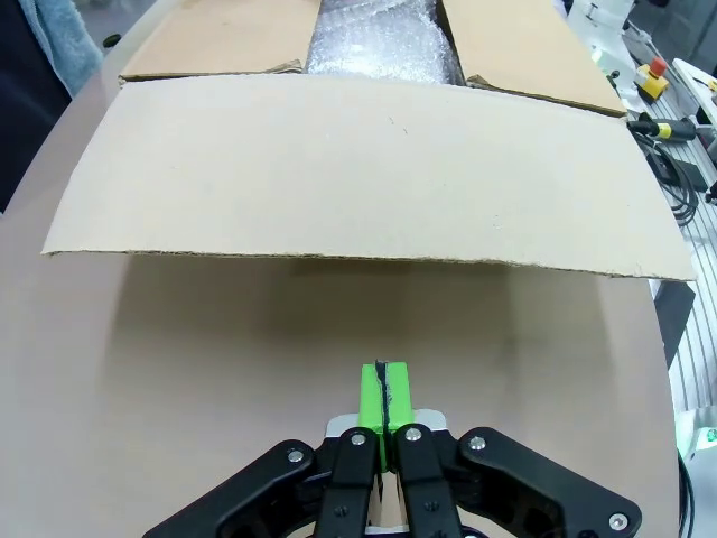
how far apart point (547,274) and point (582,16)
Report lengths in cm. Answer: 62.3
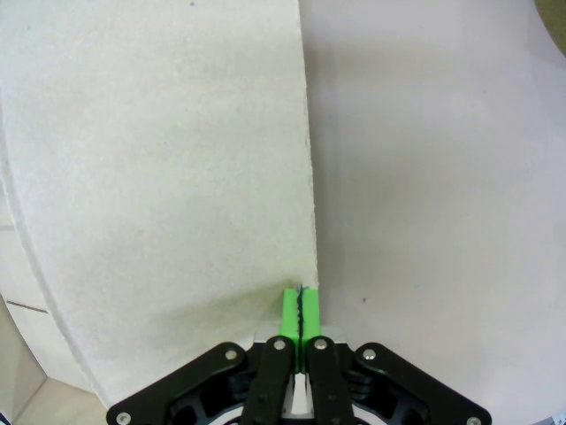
how far apart point (210,198) and point (361,263)
Report lengths in cm. Answer: 10.3
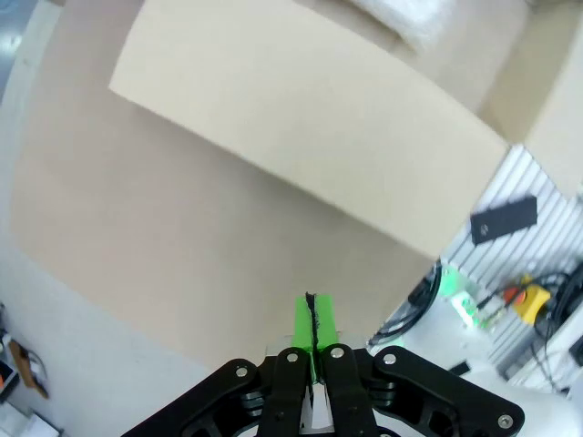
how far apart point (444,226) and point (536,273)
Report lengths in cm. Answer: 50.5
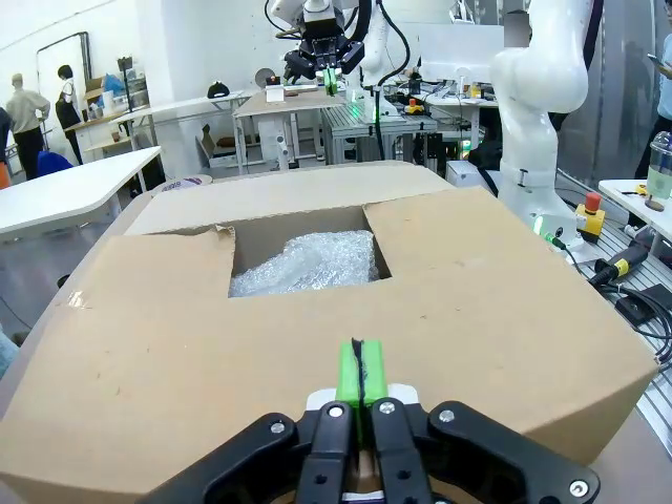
how far apart point (126,336) and point (77,479)
Report lengths in cm. Answer: 9.6
